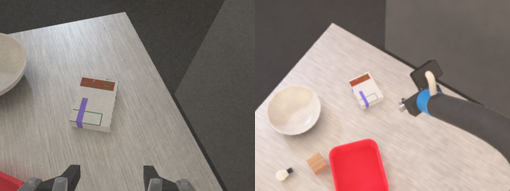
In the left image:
1. How far is the point at (50, 178) from me, looking through this camera?
a) 34.2cm
b) 17.7cm
c) 66.1cm
a)
2. So how far away from us is the box seen at (95, 104) in this picture?
a) 17.5cm
b) 38.3cm
b)
3. Depth reading at the point at (211, 142)?
a) 58.2cm
b) 99.4cm
c) 34.1cm
d) 169.5cm
b)
4. Tell me the distance from the viewpoint to the point at (254, 50).
a) 118.7cm
b) 222.5cm
c) 63.4cm
c)
5. Any idea how far the point at (174, 167) is from the box seen at (95, 104)?
a) 17.9cm
b) 10.7cm
a)
6. Depth reading at the point at (20, 142)?
a) 9.3cm
b) 18.4cm
c) 36.6cm
d) 4.7cm
c)
